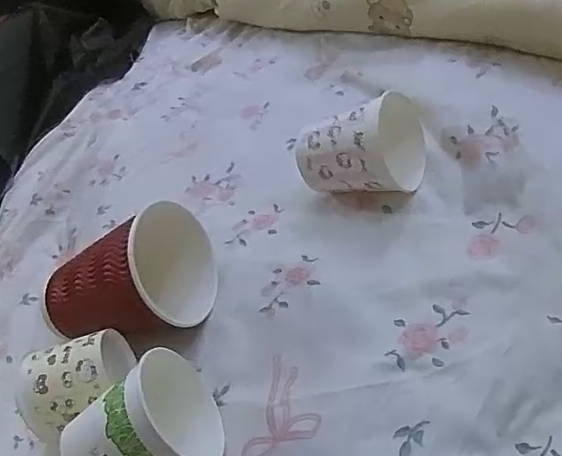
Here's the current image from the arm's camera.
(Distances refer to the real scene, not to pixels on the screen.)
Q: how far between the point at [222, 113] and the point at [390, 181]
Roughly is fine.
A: 28 cm
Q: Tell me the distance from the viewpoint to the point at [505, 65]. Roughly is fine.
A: 39 cm
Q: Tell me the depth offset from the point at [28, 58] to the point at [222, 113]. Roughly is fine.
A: -31 cm
